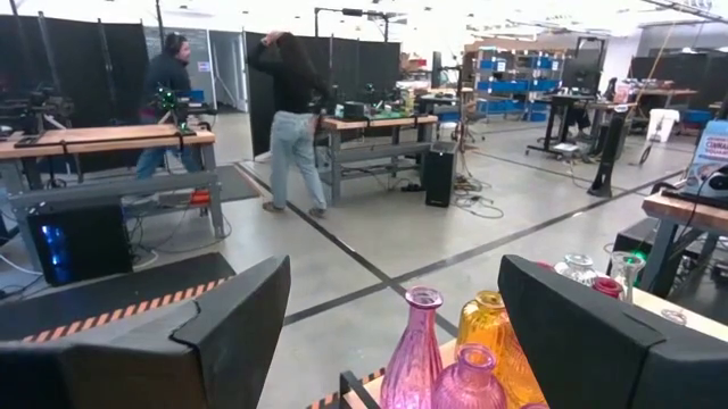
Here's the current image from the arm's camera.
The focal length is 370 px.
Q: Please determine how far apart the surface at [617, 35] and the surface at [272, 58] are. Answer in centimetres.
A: 518.0 cm.
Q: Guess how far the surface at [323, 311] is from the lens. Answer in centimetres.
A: 215.8 cm.
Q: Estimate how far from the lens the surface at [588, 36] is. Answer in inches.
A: 201.6 in.
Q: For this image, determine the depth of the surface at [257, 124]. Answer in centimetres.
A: 503.6 cm.
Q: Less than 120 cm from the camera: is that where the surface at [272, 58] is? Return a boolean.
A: False
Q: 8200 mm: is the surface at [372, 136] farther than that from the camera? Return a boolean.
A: False
